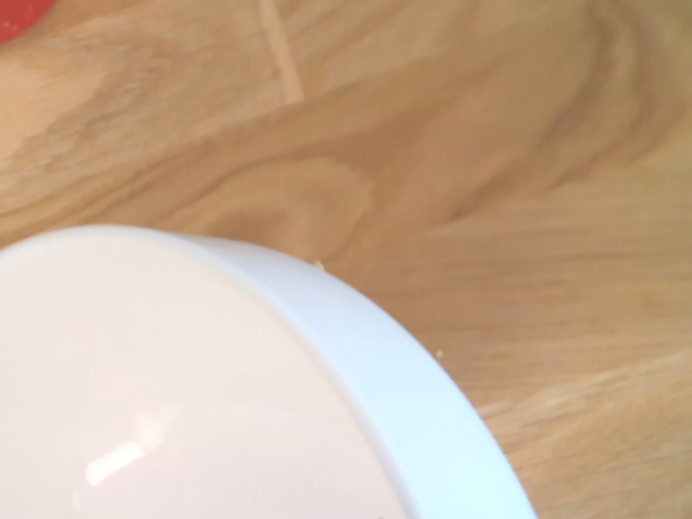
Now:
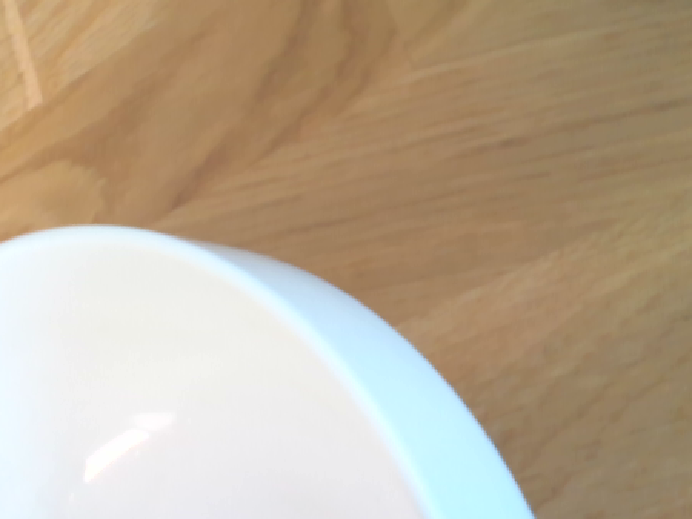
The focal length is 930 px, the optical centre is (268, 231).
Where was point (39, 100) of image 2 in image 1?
[299, 97]
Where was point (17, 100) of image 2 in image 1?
[273, 93]
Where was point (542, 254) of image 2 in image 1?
out of view
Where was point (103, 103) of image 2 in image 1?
[375, 113]
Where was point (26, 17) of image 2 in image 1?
[286, 17]
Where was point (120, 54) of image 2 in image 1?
[396, 72]
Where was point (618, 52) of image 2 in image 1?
out of view
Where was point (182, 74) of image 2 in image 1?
[464, 102]
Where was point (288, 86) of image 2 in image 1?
[577, 133]
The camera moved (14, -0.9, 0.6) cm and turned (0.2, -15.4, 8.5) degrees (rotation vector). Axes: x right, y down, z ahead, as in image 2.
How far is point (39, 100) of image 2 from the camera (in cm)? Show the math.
In image 1: (299, 97)
Lens distortion: small
Corrected for the turn = (299, 97) rotated by (-0.2, 15.4, -8.5) degrees = (535, 72)
Parallax in x = 535 - 39 = 496 px
Pixels from centre = 535 - 268 = 267 px
Depth = (focal length * move right - pixels from centre * move ahead) / parallax = (930 * 14 - 267 * 0.6) / 496 = (13020 - 160.2) / 496 = 12859.8 / 496 = 25.9 cm
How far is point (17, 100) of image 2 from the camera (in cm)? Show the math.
In image 1: (273, 93)
Lens distortion: small
Corrected for the turn = (273, 93) rotated by (-0.2, 15.4, -8.5) degrees = (507, 73)
Parallax in x = 507 - 17 = 490 px
Pixels from centre = 507 - 268 = 239 px
Depth = (focal length * move right - pixels from centre * move ahead) / parallax = (930 * 14 - 239 * 0.6) / 490 = (13020 - 143.4) / 490 = 12876.6 / 490 = 26.3 cm
